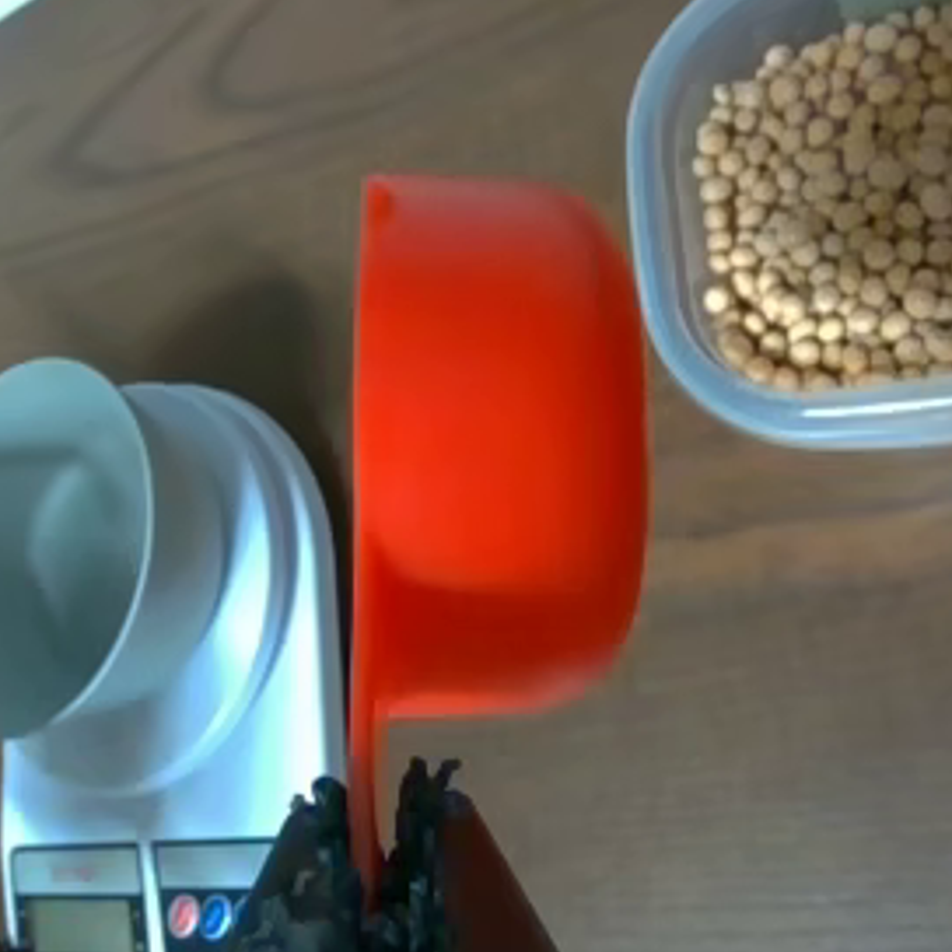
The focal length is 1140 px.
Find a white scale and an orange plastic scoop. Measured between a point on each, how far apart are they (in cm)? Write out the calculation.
White scale: pixel (155, 785), depth ≈ 37.8 cm
Orange plastic scoop: pixel (495, 320), depth ≈ 9.7 cm
Gap across the image ≈ 13.8 cm
Depth gap = 37.8 − 9.7 = 28.1 cm
Distance = √(gap across the image² + depth gap²) = √(13.8² + 28.1²) = 31.3 cm
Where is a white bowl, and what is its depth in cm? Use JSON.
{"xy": [61, 558], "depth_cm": 40.6}
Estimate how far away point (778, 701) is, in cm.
29.4
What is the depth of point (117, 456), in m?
0.395
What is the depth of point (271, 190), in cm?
43.7
